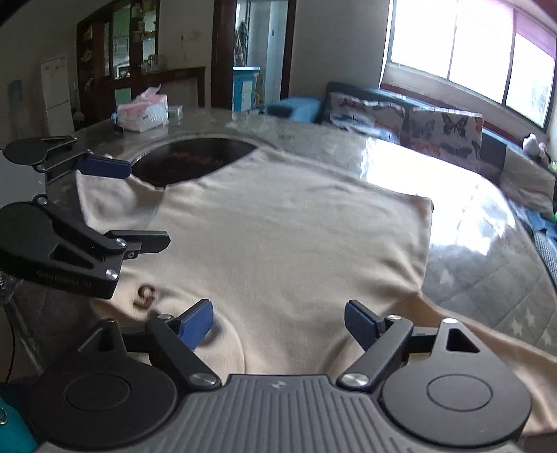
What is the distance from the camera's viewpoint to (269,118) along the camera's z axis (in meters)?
0.626

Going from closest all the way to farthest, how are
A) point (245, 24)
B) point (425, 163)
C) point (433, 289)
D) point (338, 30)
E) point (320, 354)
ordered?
point (320, 354) → point (433, 289) → point (425, 163) → point (338, 30) → point (245, 24)

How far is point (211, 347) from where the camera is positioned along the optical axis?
138mm

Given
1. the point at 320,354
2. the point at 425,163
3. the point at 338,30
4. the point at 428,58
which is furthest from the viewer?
the point at 428,58

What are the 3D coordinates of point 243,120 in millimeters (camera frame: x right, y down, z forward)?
(-87, -305, 593)

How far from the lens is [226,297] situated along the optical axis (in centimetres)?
17.9

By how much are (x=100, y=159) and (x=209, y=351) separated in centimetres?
18.5

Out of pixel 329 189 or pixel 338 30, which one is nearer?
pixel 329 189

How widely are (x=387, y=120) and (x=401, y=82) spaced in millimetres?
910

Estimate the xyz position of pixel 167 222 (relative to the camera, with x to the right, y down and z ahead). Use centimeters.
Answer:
(-11.0, -1.9, 24.0)

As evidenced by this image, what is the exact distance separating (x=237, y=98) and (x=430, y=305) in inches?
137.63

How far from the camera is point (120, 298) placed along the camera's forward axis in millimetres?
149

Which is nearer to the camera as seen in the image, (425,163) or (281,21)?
(425,163)

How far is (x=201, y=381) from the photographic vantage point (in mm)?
55

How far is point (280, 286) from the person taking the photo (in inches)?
7.59

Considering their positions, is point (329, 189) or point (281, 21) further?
point (281, 21)

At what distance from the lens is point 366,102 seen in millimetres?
1642

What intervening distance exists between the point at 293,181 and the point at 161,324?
0.277 m

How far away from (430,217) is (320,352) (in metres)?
0.231

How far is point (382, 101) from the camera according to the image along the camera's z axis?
1.654 metres

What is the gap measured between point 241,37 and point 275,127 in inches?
149.34

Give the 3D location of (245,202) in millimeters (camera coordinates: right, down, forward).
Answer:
(-36, -44, 281)

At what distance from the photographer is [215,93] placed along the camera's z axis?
7.656 feet
